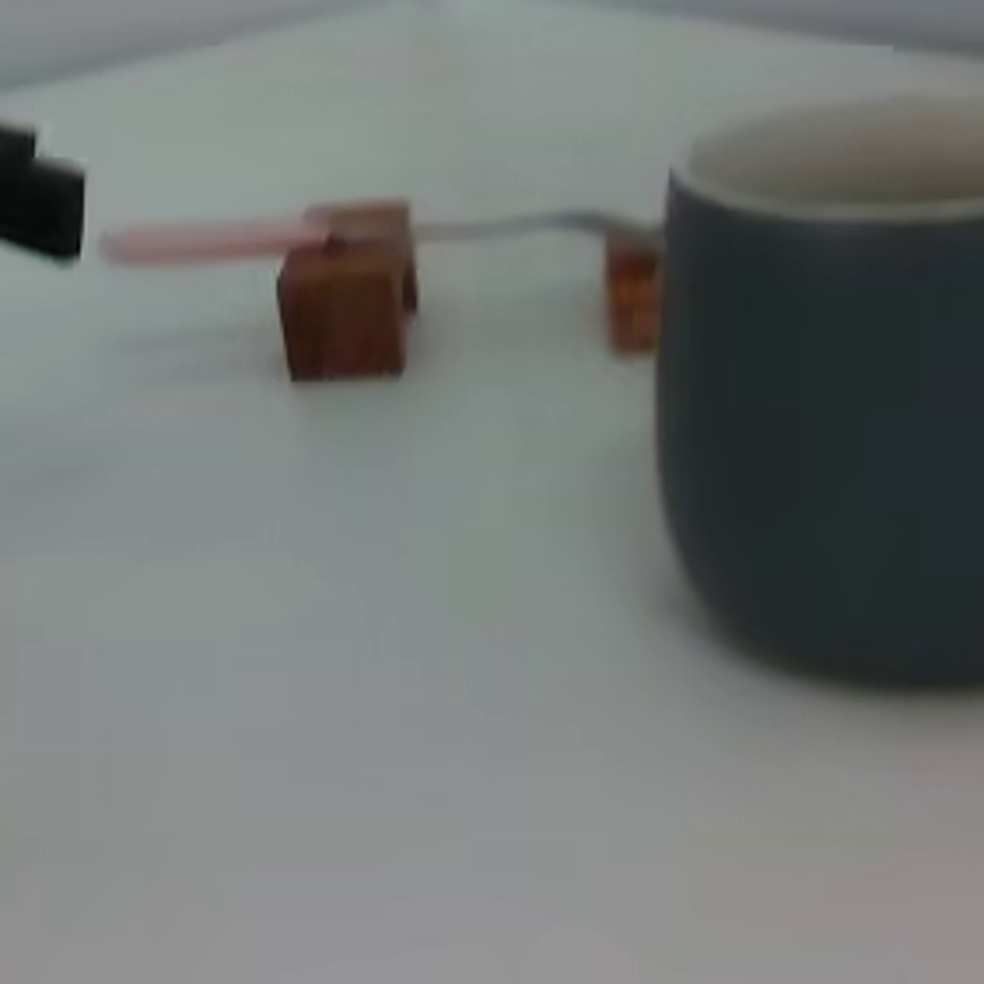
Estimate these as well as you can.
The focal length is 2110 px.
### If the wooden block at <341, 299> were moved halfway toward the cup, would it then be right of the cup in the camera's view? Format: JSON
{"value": "no"}

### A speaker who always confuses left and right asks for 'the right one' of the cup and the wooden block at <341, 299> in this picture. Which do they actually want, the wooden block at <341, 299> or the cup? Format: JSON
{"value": "the wooden block"}

